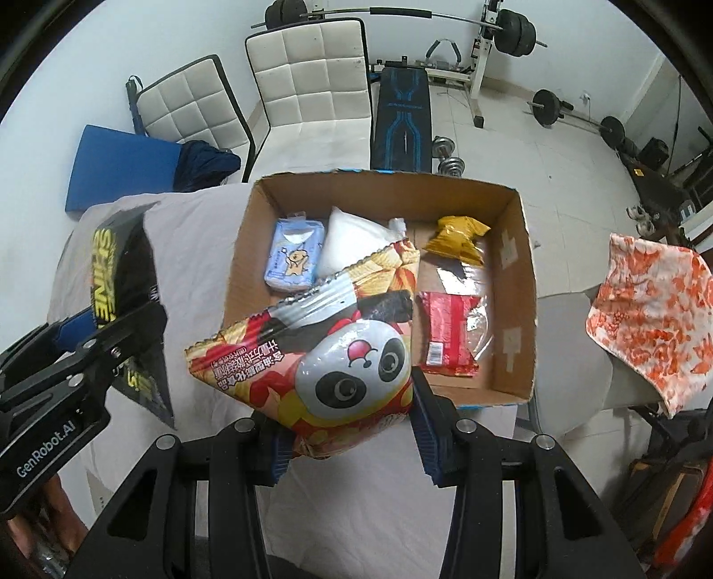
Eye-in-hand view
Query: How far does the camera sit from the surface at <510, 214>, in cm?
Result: Close to 31.1 cm.
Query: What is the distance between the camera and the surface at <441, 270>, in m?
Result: About 0.379 m from the camera.
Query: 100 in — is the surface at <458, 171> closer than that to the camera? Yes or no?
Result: yes
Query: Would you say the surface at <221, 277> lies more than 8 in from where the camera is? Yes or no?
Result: yes
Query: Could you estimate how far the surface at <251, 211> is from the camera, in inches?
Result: 12.6 in.
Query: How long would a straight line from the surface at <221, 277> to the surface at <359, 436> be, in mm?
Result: Approximately 400 mm.
